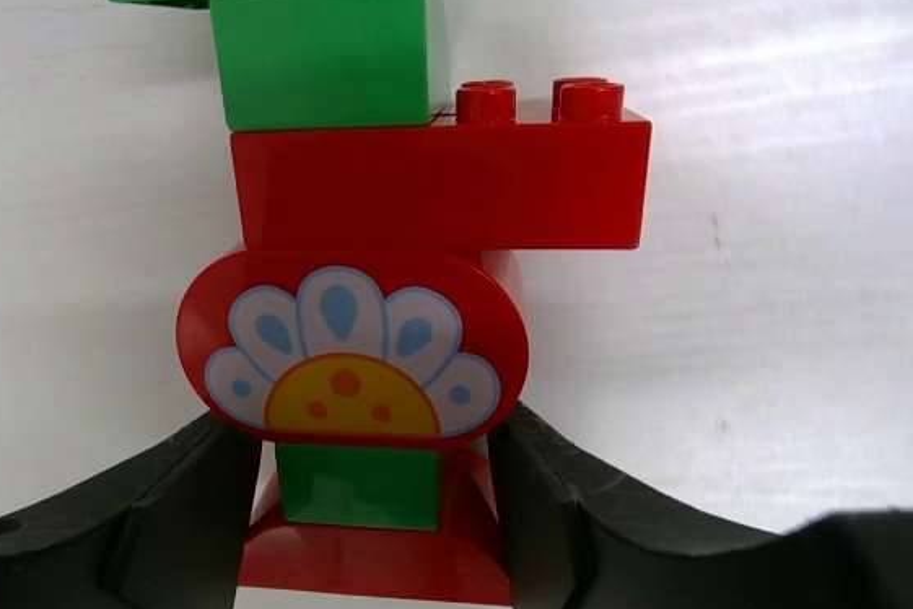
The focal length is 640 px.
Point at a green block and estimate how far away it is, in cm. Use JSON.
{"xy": [332, 484], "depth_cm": 12.0}
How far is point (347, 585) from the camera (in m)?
0.129
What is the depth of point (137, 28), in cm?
14.5
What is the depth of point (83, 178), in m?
0.157
